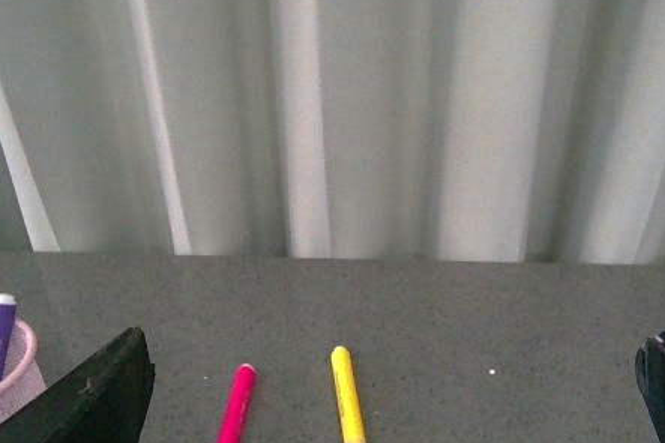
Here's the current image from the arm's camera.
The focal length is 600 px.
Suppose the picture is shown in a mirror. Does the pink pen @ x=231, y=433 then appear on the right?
yes
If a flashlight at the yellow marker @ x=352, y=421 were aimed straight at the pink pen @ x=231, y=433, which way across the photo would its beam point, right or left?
left
